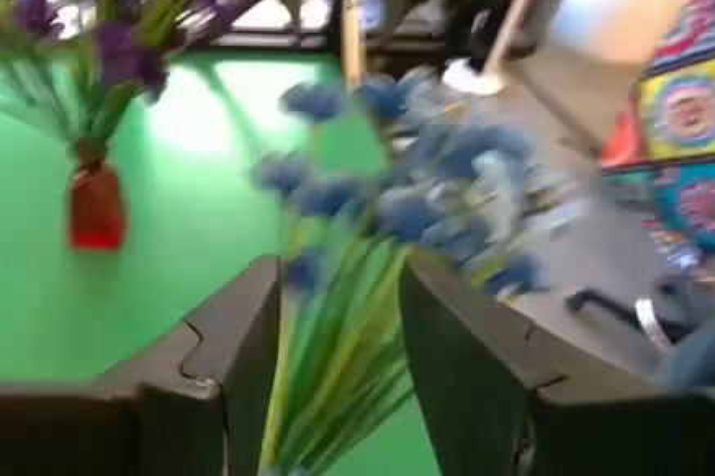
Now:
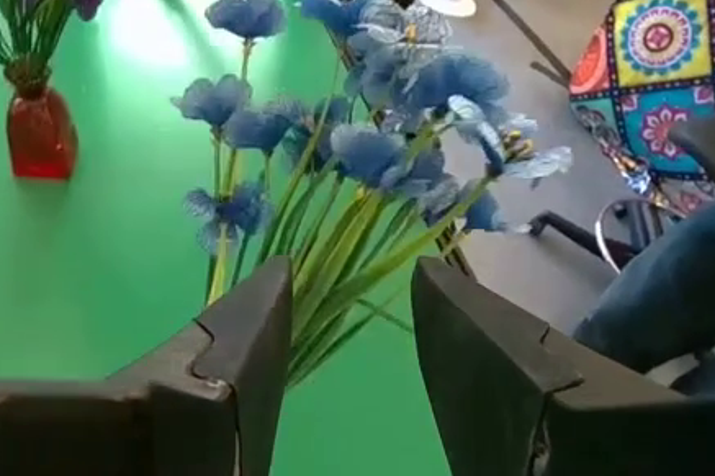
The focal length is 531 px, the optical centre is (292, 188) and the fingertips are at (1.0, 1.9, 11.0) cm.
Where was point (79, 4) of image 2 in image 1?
[145, 90]
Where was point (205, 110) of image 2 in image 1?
[278, 180]
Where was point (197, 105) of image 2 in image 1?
[271, 176]
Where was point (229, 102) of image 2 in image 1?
[297, 173]
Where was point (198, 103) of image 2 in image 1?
[272, 174]
